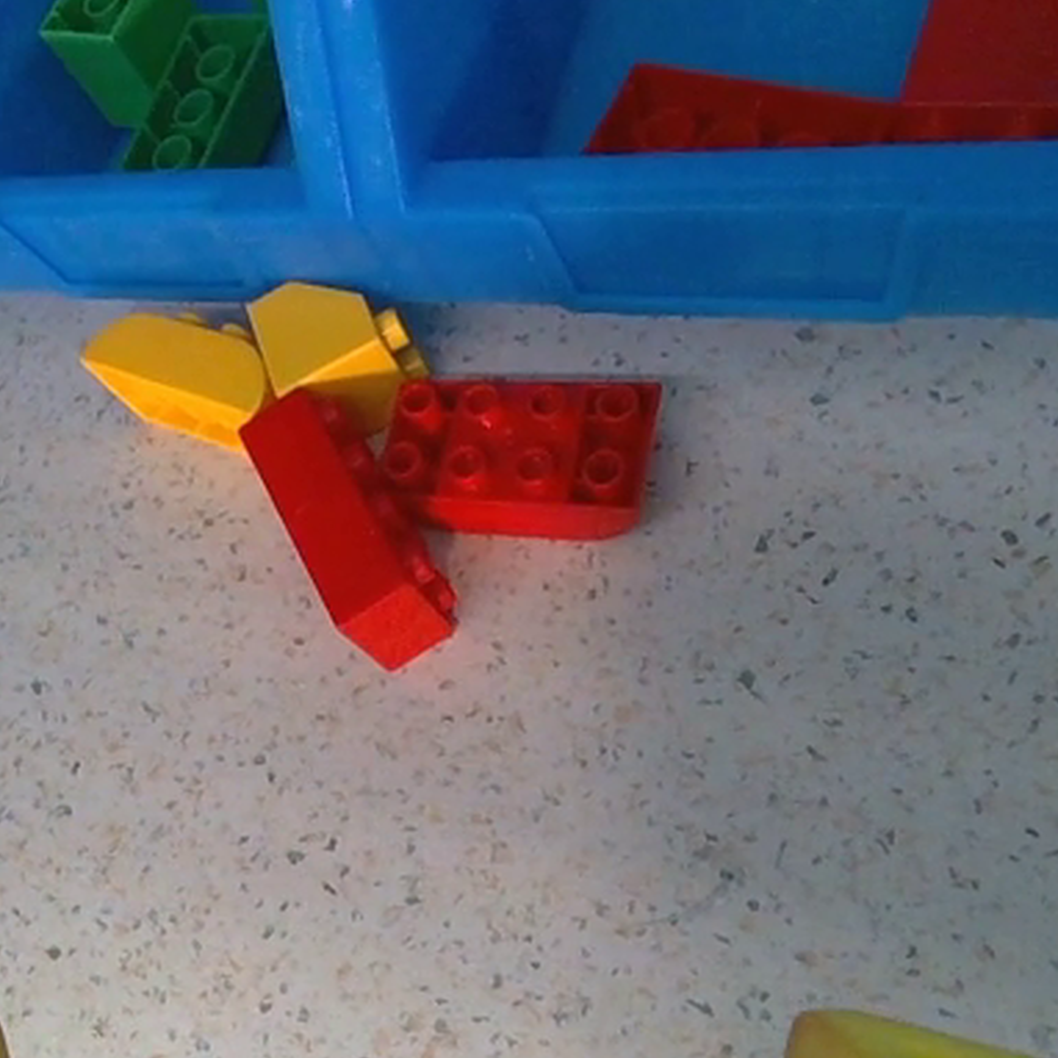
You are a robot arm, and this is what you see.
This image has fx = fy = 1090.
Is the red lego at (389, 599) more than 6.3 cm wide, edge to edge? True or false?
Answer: false
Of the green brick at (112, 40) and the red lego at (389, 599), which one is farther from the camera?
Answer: the green brick
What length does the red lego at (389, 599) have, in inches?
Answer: approx. 2.8 in
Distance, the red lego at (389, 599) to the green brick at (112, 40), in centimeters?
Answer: approx. 19.5 cm
